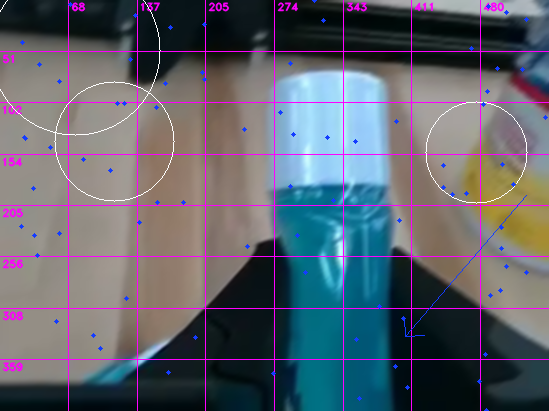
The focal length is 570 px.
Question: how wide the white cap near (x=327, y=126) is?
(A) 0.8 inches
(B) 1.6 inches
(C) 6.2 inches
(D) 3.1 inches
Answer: A

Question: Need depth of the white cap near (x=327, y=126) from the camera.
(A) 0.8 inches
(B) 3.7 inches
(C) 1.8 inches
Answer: B

